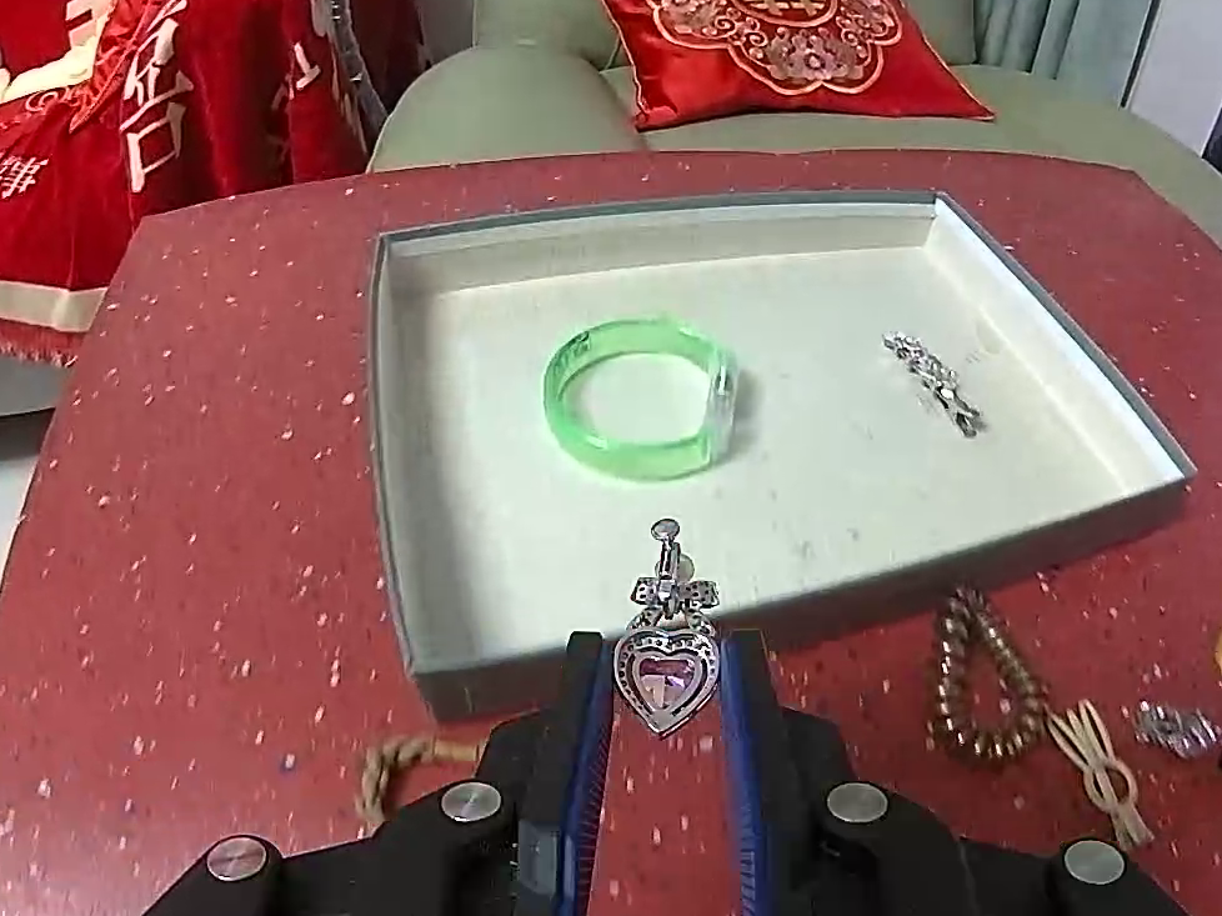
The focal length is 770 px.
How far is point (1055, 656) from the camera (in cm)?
23.7
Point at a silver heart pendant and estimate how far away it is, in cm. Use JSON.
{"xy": [662, 675], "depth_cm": 12.4}
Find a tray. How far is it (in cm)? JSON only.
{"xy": [844, 506], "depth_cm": 27.0}
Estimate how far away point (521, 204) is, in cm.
40.6
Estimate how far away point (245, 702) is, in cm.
20.3
